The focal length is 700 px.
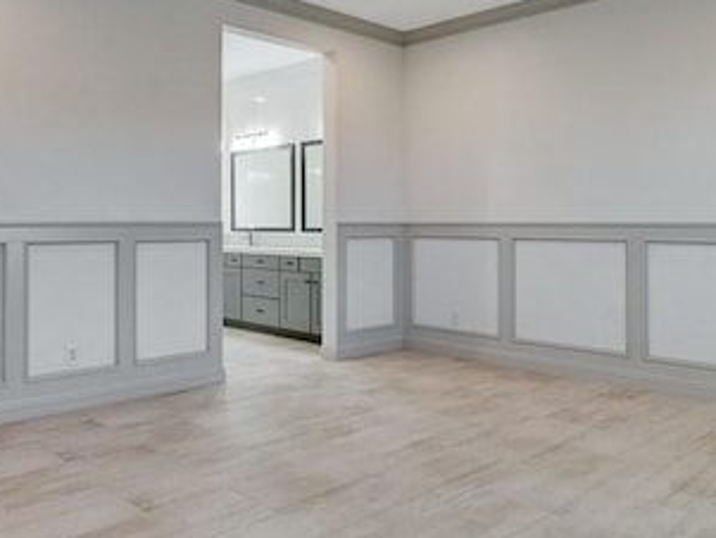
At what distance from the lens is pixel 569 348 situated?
17.4 feet

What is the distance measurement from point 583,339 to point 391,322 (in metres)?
1.76

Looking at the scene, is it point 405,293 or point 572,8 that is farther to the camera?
point 405,293

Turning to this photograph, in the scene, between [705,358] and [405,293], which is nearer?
[705,358]

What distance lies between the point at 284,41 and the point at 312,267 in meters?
2.09

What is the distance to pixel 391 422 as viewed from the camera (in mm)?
4066

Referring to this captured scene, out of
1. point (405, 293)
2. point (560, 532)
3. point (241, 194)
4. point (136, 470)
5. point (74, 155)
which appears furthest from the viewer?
point (241, 194)

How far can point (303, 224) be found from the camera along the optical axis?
24.8 ft

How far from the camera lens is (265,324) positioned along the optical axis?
7.14 meters

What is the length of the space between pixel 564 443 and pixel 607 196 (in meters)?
2.08

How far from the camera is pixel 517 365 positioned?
5568 mm

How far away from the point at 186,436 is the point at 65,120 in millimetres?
2008

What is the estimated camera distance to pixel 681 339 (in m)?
4.73

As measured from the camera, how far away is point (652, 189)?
480 centimetres

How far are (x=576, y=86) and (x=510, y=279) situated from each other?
1.57 meters

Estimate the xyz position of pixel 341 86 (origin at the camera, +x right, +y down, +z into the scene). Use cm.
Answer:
(-14, -154, 576)

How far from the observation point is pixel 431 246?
20.3 ft

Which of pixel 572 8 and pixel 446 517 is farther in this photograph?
pixel 572 8

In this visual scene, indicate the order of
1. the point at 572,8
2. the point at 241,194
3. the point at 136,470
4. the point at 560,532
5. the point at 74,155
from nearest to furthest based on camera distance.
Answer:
the point at 560,532, the point at 136,470, the point at 74,155, the point at 572,8, the point at 241,194

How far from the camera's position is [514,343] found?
18.4 ft

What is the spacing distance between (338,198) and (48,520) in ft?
11.8

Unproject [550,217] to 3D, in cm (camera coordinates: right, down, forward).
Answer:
(148, -41, 536)

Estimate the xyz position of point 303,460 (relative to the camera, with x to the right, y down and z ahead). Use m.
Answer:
(-0.26, 0.91, 3.42)
